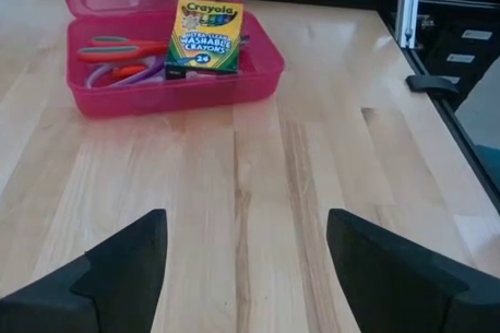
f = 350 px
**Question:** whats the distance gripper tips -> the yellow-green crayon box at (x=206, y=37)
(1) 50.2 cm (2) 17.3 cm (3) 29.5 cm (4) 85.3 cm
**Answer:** 3

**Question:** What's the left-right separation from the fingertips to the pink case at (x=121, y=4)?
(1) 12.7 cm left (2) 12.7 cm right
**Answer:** 1

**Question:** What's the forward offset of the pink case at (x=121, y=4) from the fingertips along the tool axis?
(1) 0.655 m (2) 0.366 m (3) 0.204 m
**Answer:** 2

